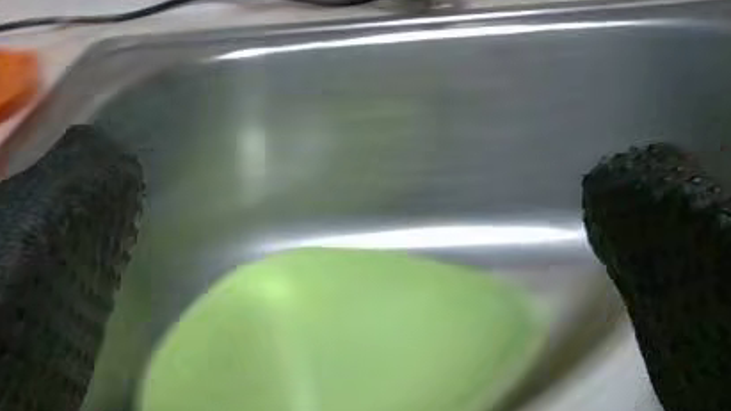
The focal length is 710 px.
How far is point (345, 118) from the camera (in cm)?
52.5
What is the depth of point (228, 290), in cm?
50.9
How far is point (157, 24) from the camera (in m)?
0.56
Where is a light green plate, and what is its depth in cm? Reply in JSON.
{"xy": [315, 344], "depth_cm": 46.6}
